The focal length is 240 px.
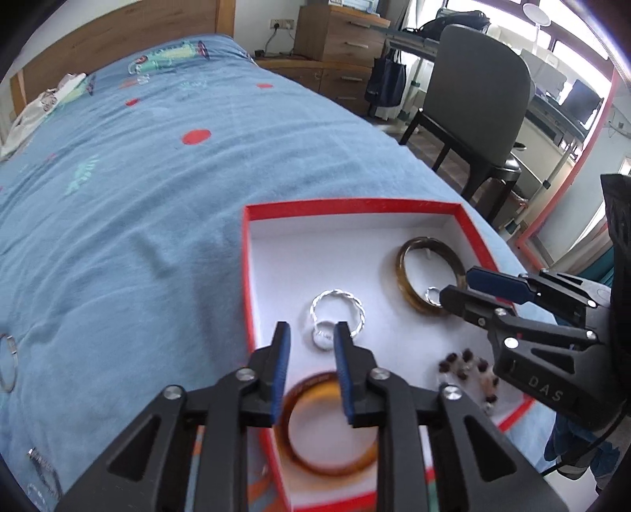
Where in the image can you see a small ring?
(324, 335)

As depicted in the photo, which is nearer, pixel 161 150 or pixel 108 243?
pixel 108 243

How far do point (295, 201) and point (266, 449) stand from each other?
166 mm

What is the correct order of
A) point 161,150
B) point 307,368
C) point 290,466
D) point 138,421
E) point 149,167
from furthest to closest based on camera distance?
point 161,150 > point 149,167 > point 307,368 > point 290,466 > point 138,421

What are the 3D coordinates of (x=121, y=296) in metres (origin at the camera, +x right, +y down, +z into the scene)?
(-0.151, 0.025, 0.146)

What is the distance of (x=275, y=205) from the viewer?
0.169 m

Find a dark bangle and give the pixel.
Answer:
[428, 278]

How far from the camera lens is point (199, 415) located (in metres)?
0.063

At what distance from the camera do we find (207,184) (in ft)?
0.733

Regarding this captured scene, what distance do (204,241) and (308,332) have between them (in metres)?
0.112

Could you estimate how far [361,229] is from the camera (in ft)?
0.679

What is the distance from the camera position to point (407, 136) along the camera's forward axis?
0.888 meters

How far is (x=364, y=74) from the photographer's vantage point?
124.0 centimetres

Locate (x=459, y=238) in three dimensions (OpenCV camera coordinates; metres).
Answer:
(0.144, -0.026, 0.206)

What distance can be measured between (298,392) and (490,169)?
0.904 m

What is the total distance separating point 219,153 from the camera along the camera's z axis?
255mm

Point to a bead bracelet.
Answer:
(467, 368)

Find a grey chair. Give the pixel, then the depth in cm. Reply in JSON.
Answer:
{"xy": [473, 102], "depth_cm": 53.5}

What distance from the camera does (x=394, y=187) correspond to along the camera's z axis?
0.260 meters

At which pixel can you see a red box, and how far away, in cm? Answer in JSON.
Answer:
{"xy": [347, 208], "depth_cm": 18.7}

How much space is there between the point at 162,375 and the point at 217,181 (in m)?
0.189

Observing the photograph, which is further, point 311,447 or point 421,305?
point 421,305

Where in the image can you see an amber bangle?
(327, 425)
